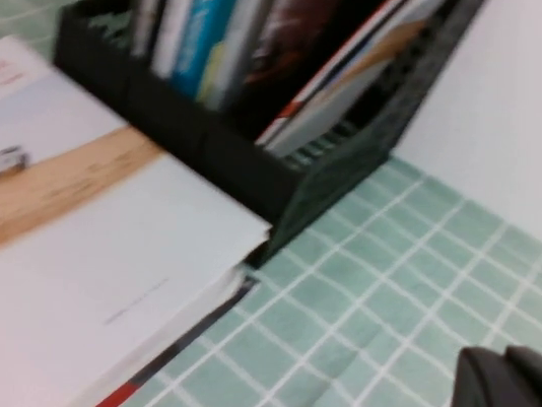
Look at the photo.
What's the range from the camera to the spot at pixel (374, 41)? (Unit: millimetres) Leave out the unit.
421
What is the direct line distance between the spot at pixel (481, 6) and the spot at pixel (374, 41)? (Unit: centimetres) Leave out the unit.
21.8
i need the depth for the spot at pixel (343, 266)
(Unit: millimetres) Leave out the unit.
513
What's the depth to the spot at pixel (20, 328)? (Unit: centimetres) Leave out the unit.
32.2
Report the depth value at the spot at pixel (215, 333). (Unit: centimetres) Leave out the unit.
41.5
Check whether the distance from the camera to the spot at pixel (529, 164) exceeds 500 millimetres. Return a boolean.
True
